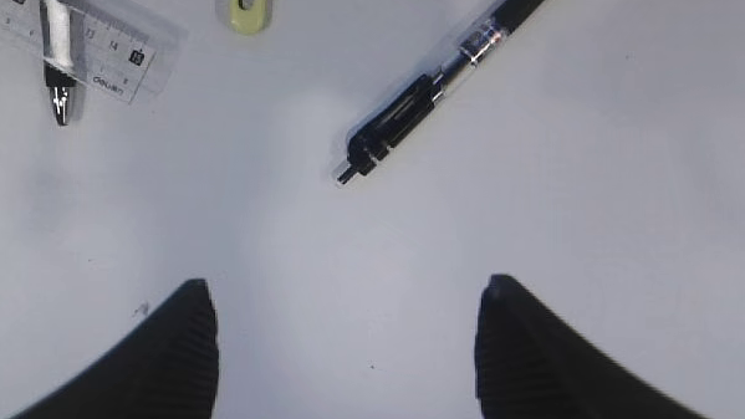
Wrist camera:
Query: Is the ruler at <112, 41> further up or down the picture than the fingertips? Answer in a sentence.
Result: In the picture, the ruler at <112, 41> appears further up.
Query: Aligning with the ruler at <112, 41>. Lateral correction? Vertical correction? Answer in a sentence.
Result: Aligning the claw with the ruler at <112, 41> in the gripper's own frame takes 8.9 cm to the left and 1.7 cm up.
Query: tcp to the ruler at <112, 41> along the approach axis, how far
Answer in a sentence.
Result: Looking down the gripper's axis, the fingertips are behind the ruler at <112, 41> by 14.7 cm.
